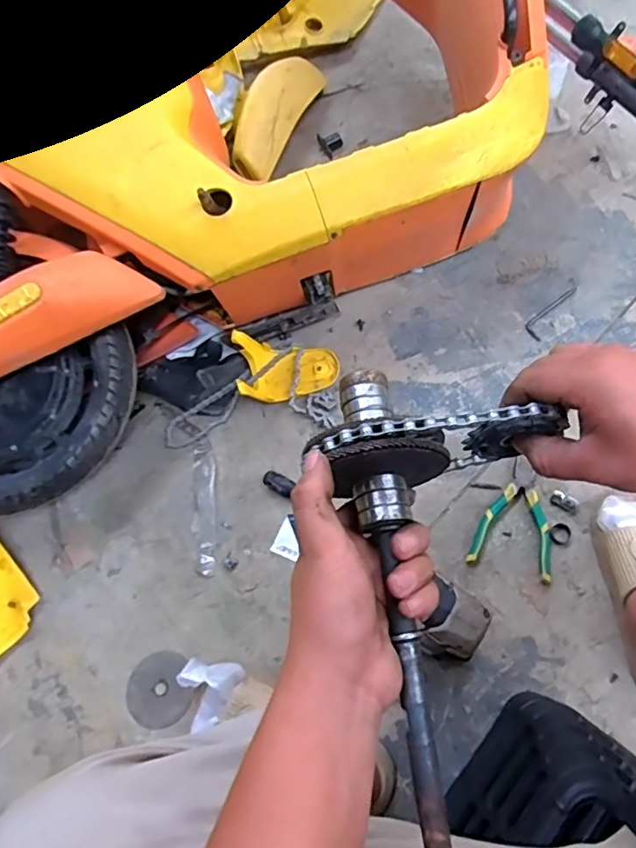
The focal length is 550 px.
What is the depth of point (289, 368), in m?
0.882
